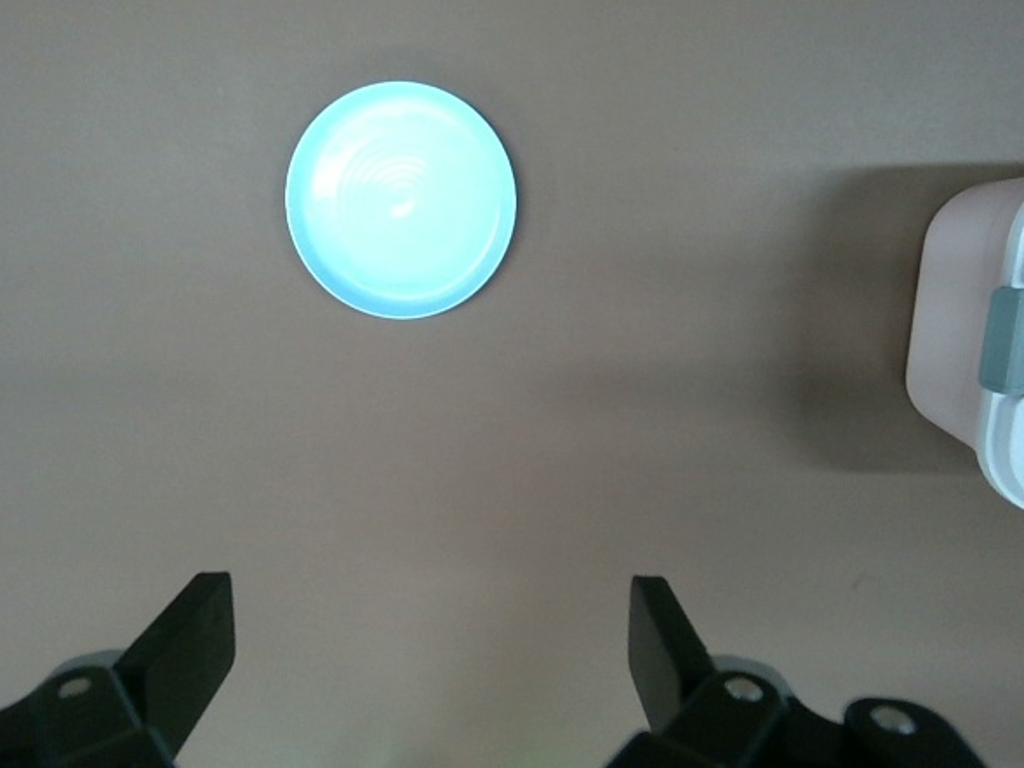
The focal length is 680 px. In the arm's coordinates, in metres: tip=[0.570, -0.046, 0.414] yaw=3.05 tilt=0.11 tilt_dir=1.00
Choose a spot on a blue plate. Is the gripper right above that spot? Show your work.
Blue plate: at (400, 181)
Going straight down, the gripper lands at: (486, 340)
Offset right in the picture ≈ -0.066 m
Offset up in the picture ≈ 0.132 m
Picture right, in the arm's axes = (cos(yaw), sin(yaw)) = (cos(3.05), sin(3.05)) = (-0.996, 0.091)
Picture up, in the arm's axes = (-sin(yaw), cos(yaw)) = (-0.091, -0.996)
Move = offset right · picture right + offset up · picture up = -0.066 · (-0.996, 0.091) + 0.132 · (-0.091, -0.996) = (0.054, -0.137) m
Goal = tip + move = (0.570, -0.046) + (0.054, -0.137) = (0.624, -0.183) m
Distance to move = √(0.054² + (-0.137)²) = 0.147 m
Lined up (within 0.02 m)? 0.147 ≥ 0.02, so no
